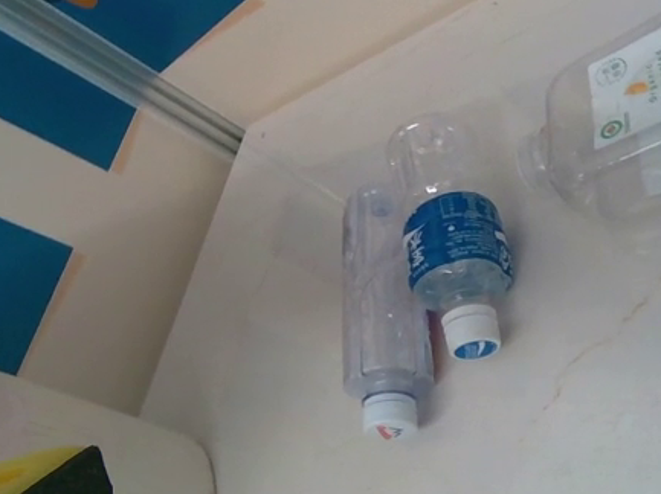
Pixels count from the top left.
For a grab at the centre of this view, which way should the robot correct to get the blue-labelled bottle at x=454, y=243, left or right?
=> right
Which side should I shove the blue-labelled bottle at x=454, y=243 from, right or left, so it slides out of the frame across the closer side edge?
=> left
